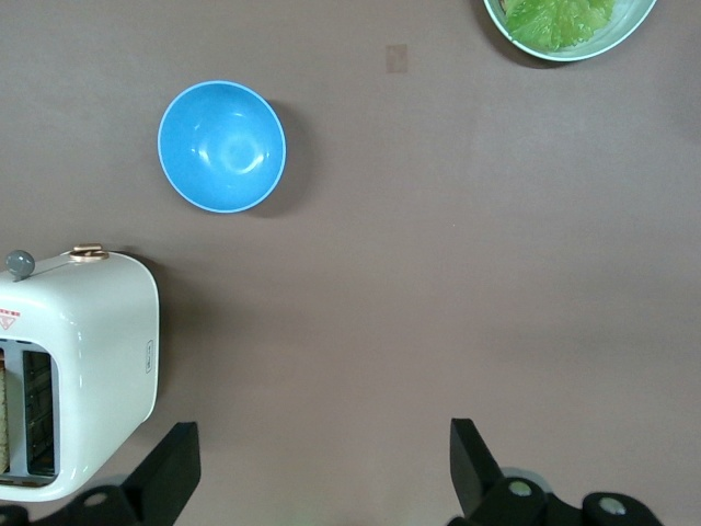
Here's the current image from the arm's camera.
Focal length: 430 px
**If air were blown at the toaster seen at (79, 309) from the outside inward toward the photo's middle, which way would the toaster seen at (79, 309) be pushed, left or right?**
Right.

**If the sky-blue bowl seen at (222, 150) were pushed to the left in the image, would it end up nearer the photo's centre?**
No.

**To bring the toaster seen at (79, 309) to the middle of the view, should the image content be dragged right or left?**
Right.

